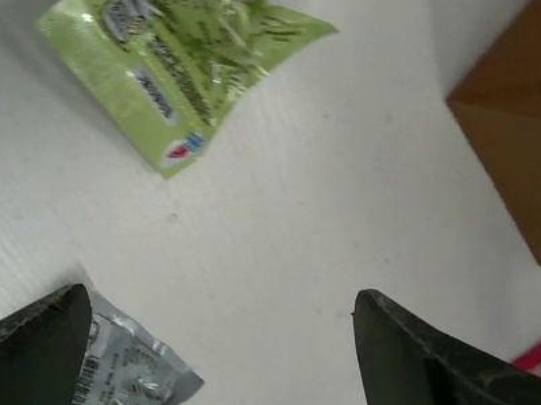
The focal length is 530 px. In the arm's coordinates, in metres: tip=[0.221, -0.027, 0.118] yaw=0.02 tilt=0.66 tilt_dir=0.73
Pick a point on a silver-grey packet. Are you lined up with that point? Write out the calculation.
Silver-grey packet: at (131, 377)
Going straight down, the gripper lands at: (105, 179)
Offset right in the image: about -0.004 m
Offset up in the image: about -0.096 m
Image right, in the arm's axes = (cos(yaw), sin(yaw)) = (cos(0.02), sin(0.02)) = (1.000, 0.020)
Image up, in the arm's axes = (-sin(yaw), cos(yaw)) = (-0.020, 1.000)
Move = offset right * image right + offset up * image up = -0.004 * (1.000, 0.020) + (-0.096) * (-0.020, 1.000) = (-0.002, -0.096) m
New position = tip + move = (0.221, -0.027) + (-0.002, -0.096) = (0.219, -0.123) m
Length of the move = sqrt((-0.002)^2 + (-0.096)^2) = 0.096 m
Lined up (within 0.02 m)? 0.096 >= 0.02, so no
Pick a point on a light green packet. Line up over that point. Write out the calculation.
Light green packet: at (158, 39)
Going straight down, the gripper lands at: (105, 179)
Offset right in the image: about 0.021 m
Offset up in the image: about 0.058 m
Image right, in the arm's axes = (cos(yaw), sin(yaw)) = (cos(0.02), sin(0.02)) = (1.000, 0.020)
Image up, in the arm's axes = (-sin(yaw), cos(yaw)) = (-0.020, 1.000)
Move = offset right * image right + offset up * image up = 0.021 * (1.000, 0.020) + 0.058 * (-0.020, 1.000) = (0.020, 0.058) m
New position = tip + move = (0.221, -0.027) + (0.020, 0.058) = (0.241, 0.031) m
Length of the move = sqrt(0.020^2 + 0.058^2) = 0.061 m
Lined up to begin with (within 0.02 m)? 0.061 >= 0.02, so no
